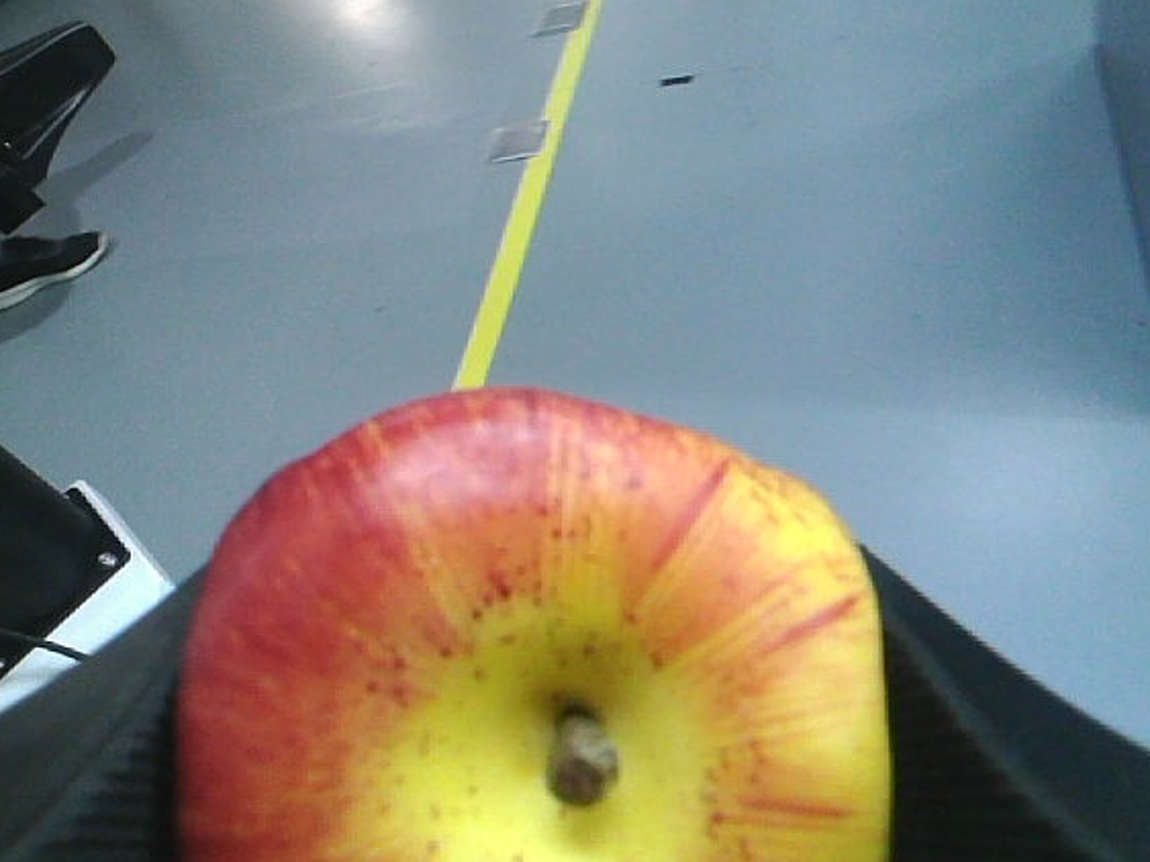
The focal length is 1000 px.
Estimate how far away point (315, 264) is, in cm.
206.8
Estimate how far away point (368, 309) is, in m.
1.911
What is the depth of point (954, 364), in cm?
140.1
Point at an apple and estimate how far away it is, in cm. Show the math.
Pixel: (540, 658)
Edges: (190, 634), (879, 634)
Size in pixels = 879 - 190 = 689 px
Actual size ≈ 6.2 cm
Depth = focal length · actual size / size in pixels = 1000 · 6.2 / 689 = 9.0 cm
